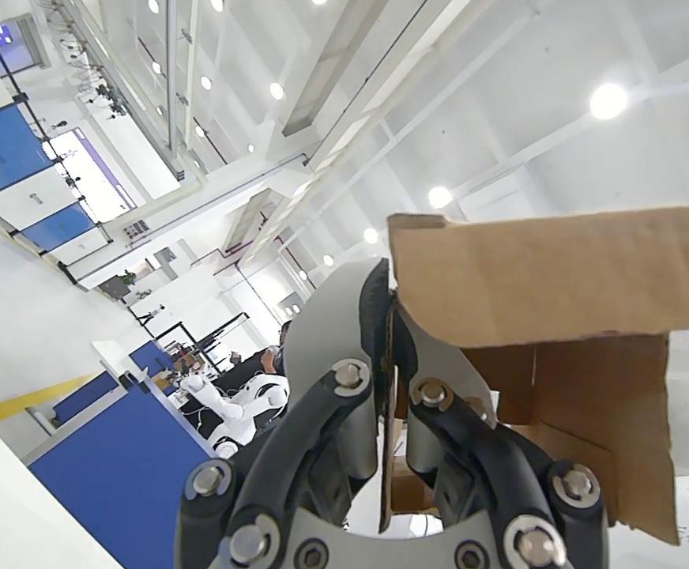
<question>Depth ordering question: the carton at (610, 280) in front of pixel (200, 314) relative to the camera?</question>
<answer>yep</answer>
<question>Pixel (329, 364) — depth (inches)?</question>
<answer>About 3.9 inches.</answer>
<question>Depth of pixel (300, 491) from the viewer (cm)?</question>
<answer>Pixel (300, 491) sits about 7.0 centimetres away.</answer>
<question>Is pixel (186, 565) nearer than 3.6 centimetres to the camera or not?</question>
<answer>nope</answer>
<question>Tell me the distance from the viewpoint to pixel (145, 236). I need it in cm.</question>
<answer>It's roughly 612.9 centimetres from the lens.</answer>
